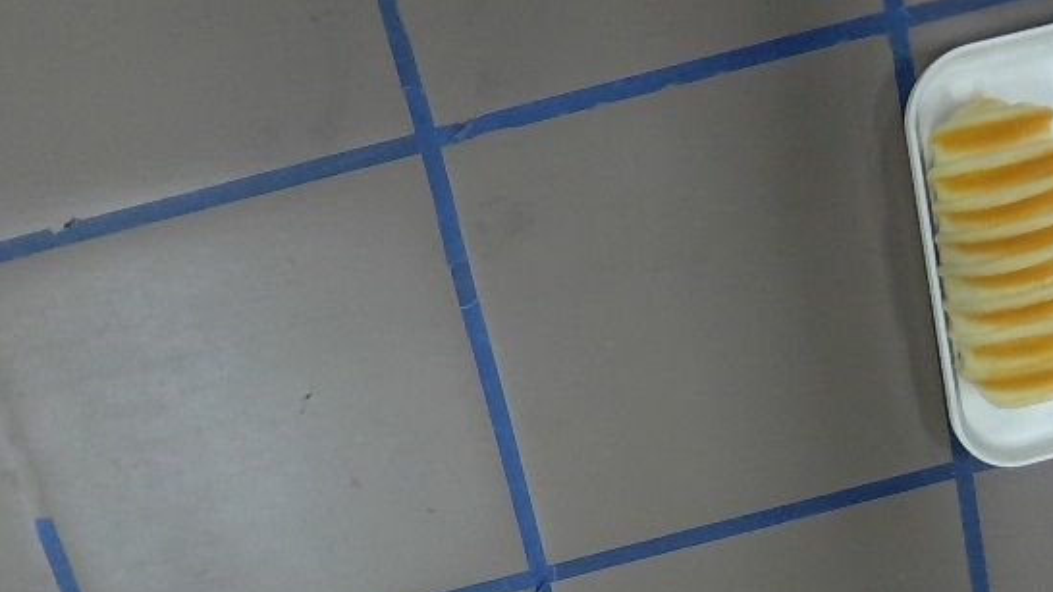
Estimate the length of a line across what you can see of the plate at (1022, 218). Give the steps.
Actual size ≈ 22.2 cm
Opposite edges: (1022, 33), (1022, 463)
Apparent size = 463 - 33 = 430 px
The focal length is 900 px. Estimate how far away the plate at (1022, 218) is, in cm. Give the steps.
Depth = focal length × actual size / apparent size = 900 × 22.2 / 430 = 46.5 cm
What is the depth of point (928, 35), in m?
0.441
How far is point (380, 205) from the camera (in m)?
0.445
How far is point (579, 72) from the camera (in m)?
0.436
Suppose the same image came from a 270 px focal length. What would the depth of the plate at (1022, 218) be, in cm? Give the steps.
Depth = focal length × actual size / apparent size = 270 × 22.2 / 430 = 13.9 cm
